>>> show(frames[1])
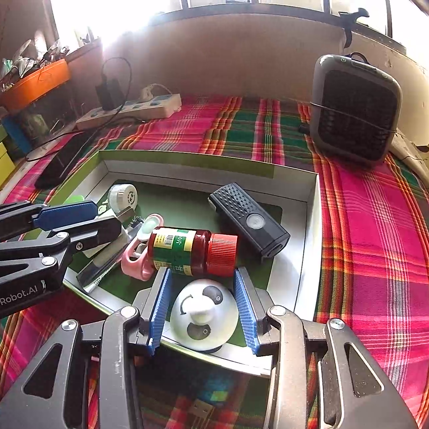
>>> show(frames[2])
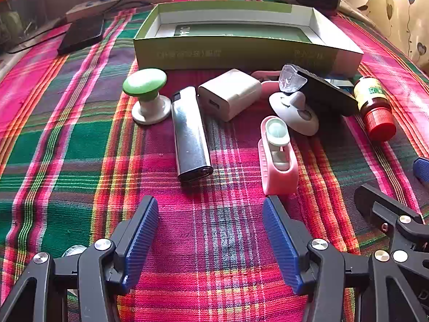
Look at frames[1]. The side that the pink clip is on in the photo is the left.
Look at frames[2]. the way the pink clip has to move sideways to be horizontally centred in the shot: left.
